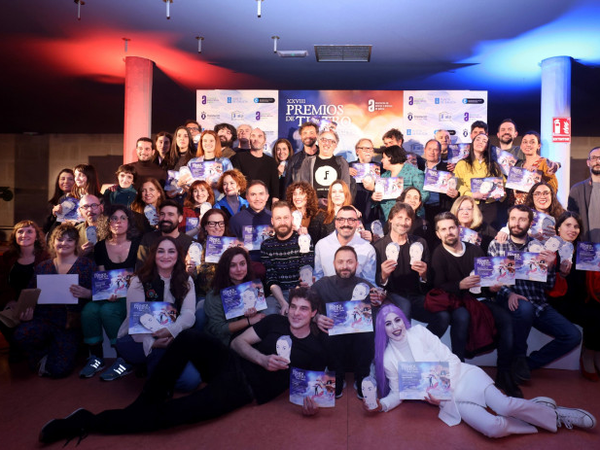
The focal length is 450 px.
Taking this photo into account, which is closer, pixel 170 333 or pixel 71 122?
pixel 170 333

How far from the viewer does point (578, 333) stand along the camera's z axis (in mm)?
3540

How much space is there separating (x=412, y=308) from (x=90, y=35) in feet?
15.6

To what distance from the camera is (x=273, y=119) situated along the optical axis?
642 cm

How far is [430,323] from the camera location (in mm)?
3617

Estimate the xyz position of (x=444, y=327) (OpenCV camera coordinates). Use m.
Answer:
(1.16, 0.82, 3.55)

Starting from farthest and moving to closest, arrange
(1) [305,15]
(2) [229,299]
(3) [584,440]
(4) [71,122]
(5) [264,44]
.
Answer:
(4) [71,122] → (5) [264,44] → (1) [305,15] → (2) [229,299] → (3) [584,440]

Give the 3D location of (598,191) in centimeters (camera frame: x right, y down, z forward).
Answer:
(311, -34, 453)

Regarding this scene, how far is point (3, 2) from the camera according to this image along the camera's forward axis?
458 cm

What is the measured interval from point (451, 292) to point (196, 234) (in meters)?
2.36

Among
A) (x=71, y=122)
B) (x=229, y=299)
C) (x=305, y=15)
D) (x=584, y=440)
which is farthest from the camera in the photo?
(x=71, y=122)

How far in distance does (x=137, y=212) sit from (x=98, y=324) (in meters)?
1.10

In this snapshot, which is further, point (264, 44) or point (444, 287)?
point (264, 44)

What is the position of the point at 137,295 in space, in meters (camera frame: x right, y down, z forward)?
(-1.25, 0.55, 3.57)

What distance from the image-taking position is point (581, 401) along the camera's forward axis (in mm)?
3212

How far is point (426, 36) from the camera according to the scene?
5.12 metres

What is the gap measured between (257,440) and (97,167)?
34.9 ft

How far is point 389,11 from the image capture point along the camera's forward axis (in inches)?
177

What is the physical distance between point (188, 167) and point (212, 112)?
1.98 m

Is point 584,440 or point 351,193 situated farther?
point 351,193

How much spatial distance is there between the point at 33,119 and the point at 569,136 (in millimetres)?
10353

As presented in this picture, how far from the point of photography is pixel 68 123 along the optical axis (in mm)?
10618

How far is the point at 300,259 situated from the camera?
12.6 feet
